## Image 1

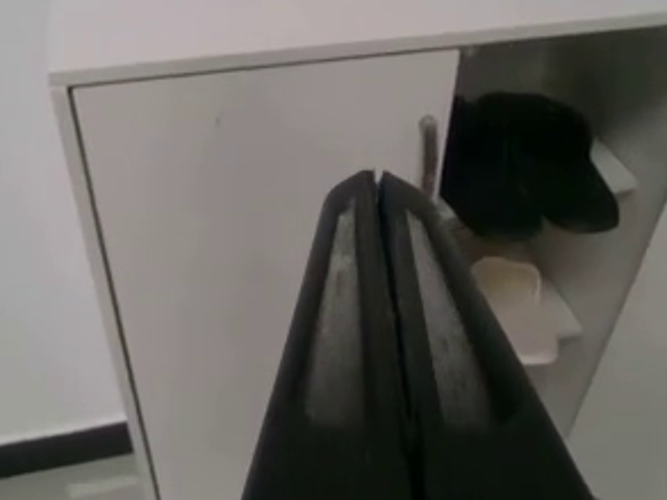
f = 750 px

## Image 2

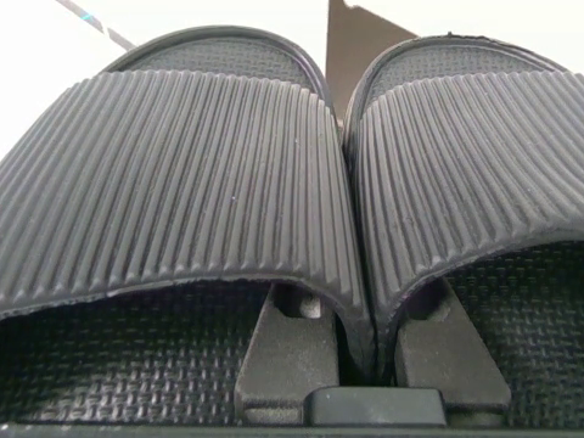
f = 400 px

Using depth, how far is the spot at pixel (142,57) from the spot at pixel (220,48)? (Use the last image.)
Approximately 0.029 metres
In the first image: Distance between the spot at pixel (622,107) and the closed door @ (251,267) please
Approximately 0.478 metres
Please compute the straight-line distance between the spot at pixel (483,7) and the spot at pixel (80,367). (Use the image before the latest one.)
Approximately 0.810 metres
